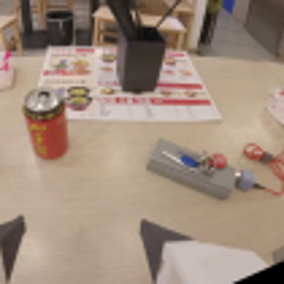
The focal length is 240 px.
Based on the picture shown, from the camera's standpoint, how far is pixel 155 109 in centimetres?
49.9

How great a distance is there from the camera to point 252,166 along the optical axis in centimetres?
44.7

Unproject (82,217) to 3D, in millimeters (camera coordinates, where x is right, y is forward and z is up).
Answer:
(-81, 327, -113)

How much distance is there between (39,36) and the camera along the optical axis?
187.5 centimetres

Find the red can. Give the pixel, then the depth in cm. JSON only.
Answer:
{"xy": [47, 123], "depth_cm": 31.2}

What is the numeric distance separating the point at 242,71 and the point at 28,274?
0.753 metres

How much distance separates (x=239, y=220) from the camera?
0.367 metres

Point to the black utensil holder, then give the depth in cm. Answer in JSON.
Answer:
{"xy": [142, 58], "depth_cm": 46.0}

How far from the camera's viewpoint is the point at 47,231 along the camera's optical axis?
0.301 m

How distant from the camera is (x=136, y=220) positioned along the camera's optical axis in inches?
13.44

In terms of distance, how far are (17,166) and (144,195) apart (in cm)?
21.5

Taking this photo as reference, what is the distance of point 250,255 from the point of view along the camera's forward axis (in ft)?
0.287

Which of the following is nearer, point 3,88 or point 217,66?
point 3,88

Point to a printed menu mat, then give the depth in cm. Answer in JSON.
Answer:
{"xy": [150, 106], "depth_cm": 50.2}

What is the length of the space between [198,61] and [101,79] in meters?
0.322

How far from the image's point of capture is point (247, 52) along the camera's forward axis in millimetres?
2585

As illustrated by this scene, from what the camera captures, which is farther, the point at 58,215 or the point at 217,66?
the point at 217,66

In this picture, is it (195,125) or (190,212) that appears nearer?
(190,212)

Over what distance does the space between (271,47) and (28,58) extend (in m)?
3.301

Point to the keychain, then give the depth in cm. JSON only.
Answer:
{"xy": [217, 160], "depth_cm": 38.9}

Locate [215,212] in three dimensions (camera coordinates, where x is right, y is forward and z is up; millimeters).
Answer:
(127, 371, -117)

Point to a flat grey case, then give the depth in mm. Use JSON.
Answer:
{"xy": [193, 168], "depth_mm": 377}
